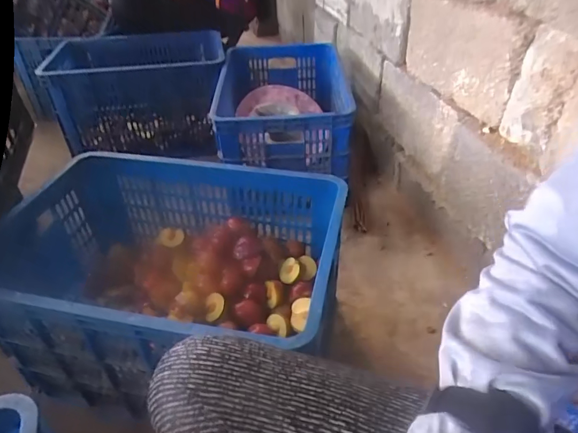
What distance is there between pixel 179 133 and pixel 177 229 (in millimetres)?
584

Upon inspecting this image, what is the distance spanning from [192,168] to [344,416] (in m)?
0.598

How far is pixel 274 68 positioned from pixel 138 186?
0.761m

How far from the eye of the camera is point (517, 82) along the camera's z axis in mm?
678

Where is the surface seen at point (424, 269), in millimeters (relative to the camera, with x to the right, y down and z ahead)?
(306, 119, 952)

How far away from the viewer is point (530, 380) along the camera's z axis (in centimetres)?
24.3

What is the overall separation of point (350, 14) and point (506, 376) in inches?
52.44

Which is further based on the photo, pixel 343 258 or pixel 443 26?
pixel 343 258

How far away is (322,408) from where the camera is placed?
1.033ft

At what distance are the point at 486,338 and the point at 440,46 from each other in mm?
791

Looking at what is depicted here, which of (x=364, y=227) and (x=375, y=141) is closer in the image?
(x=364, y=227)

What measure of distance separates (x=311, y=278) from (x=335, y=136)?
372mm

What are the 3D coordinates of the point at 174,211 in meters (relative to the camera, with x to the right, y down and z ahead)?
(-0.247, -0.011, 0.902)

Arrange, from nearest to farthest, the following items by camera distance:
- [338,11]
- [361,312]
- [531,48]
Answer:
[531,48], [361,312], [338,11]

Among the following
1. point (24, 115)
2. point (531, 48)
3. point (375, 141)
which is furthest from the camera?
point (375, 141)

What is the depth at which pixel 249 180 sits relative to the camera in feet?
2.617

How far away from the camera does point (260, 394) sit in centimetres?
31.7

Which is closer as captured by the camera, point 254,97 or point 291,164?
point 291,164

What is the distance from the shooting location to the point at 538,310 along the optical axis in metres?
0.264

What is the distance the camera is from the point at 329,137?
1.012m

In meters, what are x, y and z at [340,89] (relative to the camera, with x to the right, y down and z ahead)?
(0.136, -0.334, 1.103)

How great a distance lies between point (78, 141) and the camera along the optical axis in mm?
1347

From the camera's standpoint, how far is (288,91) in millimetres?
1363
